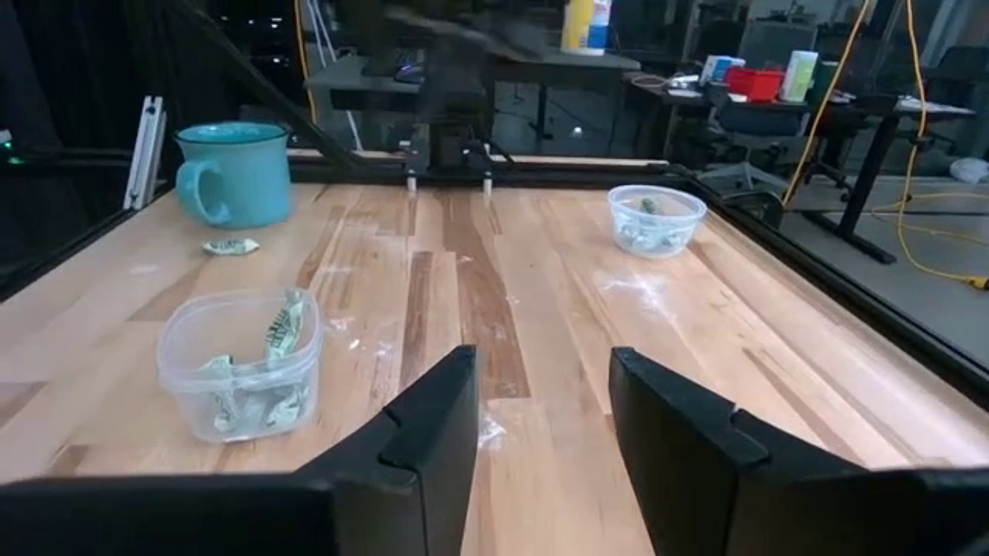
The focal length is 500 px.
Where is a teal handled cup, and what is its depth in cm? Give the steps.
Pixel: (232, 179)
Endpoints: (178, 175), (288, 175)
Apparent span = 288 - 178 = 110 px
Real span ≈ 11.0 cm
Distance from the camera = focal length * real span / apparent span = 500 * 11.0 / 110 = 50.0 cm
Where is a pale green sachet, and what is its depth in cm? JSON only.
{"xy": [227, 247], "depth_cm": 50.2}
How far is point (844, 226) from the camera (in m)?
3.076
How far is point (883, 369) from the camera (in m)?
0.389
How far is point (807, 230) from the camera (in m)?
3.162
